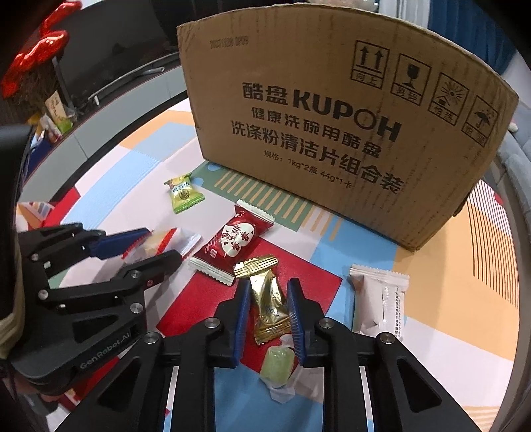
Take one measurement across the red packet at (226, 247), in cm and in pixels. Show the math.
Real size ≈ 6.2 cm
Edges: (208, 274), (255, 207)
Size in pixels = √((255 − 208)² + (274 − 207)²) = 82 px
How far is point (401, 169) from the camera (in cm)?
10.0
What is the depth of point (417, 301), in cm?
12.2
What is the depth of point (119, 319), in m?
0.069
